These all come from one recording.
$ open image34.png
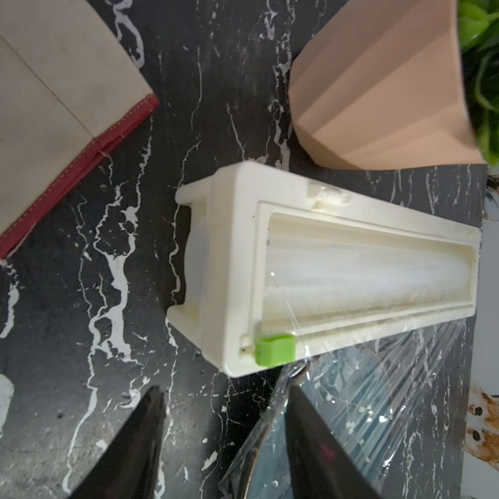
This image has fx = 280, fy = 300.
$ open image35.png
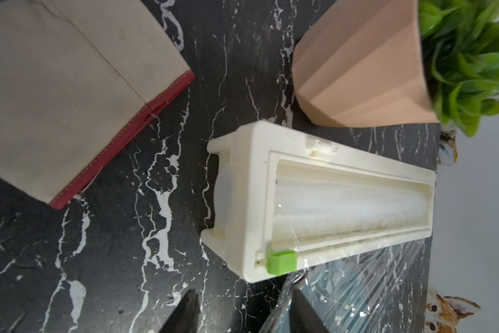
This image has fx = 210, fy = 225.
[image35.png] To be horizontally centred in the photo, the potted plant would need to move left.
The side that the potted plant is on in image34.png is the right.
